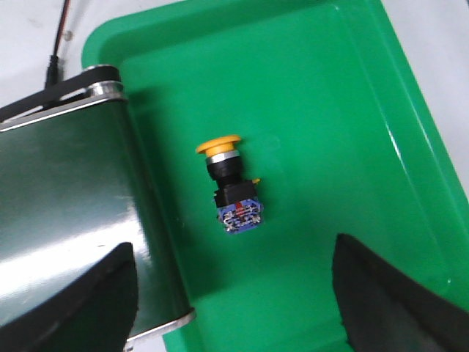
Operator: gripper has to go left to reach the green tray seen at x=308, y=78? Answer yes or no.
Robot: No.
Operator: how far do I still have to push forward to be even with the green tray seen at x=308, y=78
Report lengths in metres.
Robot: 0.24 metres.
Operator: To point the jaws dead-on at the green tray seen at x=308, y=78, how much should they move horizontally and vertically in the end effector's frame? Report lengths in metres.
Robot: Right 0.07 metres, up 0.03 metres.
